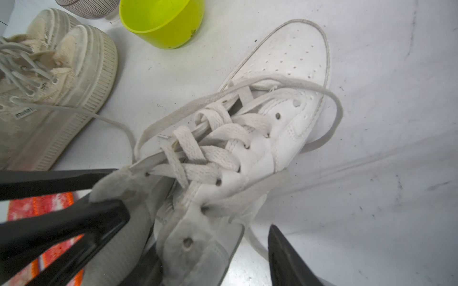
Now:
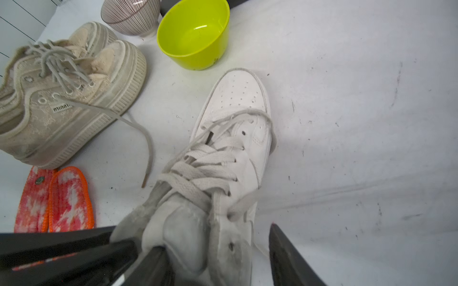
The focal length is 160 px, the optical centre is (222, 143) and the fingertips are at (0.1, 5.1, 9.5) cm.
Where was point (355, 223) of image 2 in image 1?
[371, 201]
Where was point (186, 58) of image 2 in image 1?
[156, 33]
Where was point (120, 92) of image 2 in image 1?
[90, 86]
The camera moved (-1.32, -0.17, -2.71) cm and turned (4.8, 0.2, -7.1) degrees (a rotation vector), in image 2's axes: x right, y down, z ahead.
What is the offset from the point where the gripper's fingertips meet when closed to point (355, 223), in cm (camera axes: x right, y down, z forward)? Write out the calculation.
In image 1: (371, 201)
Lens distortion: small, but non-square pixels can throw off triangulation
Depth by eye ~ 15.7 cm
Right of the camera ~ 13.1 cm
Down from the camera ~ 7.4 cm
From the fingertips = (right, down, depth) - fingertips = (13.1, 7.4, 15.7) - (0.1, 5.1, 9.5) = (13.0, 2.3, 6.2) cm
If I closed now, would that point be between the fingertips? no
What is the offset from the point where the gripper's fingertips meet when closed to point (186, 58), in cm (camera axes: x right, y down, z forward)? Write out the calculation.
In image 1: (156, 33)
Lens distortion: small
Without the rotation = (156, 33) rotated by (-4.8, -0.2, 7.1) degrees = (171, 45)
Parallax in x = 171 - 186 = -15 px
Pixels from centre = 171 - 222 = -51 px
Depth = (focal length * move right - pixels from centre * move ahead) / parallax = (160 * (-1.32) - (-51) * (-2.71)) / (-15) = (-211.2 - 138.21) / (-15) = -349.41 / (-15) = 23.3 cm
Right of the camera ~ -5.3 cm
Down from the camera ~ -11.5 cm
From the fingertips = (right, down, depth) - fingertips = (-5.3, -11.5, 23.3) - (0.1, 5.1, 9.5) = (-5.4, -16.6, 13.8) cm
If I closed now, would that point be between the fingertips? no
